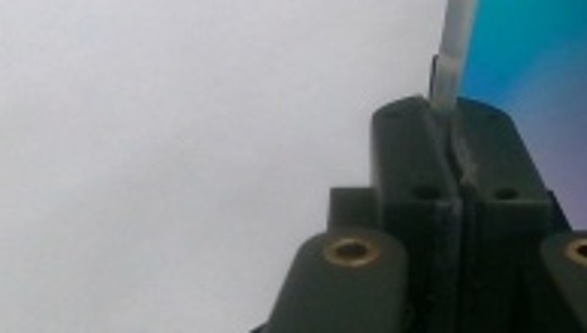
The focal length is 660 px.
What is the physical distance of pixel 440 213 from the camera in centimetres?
8.6

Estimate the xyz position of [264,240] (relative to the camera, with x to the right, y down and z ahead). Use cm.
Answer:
(-1.1, 3.2, 28.4)

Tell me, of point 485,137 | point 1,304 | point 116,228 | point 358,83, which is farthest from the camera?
point 358,83

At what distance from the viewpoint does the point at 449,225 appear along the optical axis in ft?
0.28

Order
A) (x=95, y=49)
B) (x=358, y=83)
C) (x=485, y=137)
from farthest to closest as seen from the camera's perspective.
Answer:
1. (x=358, y=83)
2. (x=95, y=49)
3. (x=485, y=137)

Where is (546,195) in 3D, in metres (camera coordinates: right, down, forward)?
(0.034, 0.004, 0.084)

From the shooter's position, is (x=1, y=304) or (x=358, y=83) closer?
(x=1, y=304)

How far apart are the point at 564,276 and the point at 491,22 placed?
55mm

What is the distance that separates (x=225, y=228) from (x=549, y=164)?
0.562ft

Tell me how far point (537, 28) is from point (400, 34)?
0.28 metres

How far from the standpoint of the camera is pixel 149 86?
32.1cm

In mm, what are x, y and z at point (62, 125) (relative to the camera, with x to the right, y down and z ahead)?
(-96, -17, 297)

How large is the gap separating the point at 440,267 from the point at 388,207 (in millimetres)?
11

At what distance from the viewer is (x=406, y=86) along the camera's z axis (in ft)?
1.19

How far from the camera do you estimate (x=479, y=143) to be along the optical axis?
0.331 ft

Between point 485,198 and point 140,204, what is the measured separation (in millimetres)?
216

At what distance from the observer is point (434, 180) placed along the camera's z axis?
93 millimetres

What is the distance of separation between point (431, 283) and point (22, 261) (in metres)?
0.21

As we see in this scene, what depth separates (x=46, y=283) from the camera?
0.25m

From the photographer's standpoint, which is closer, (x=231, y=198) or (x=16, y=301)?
(x=16, y=301)

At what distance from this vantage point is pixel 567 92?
0.12 meters

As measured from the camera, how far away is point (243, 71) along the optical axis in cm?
34.1
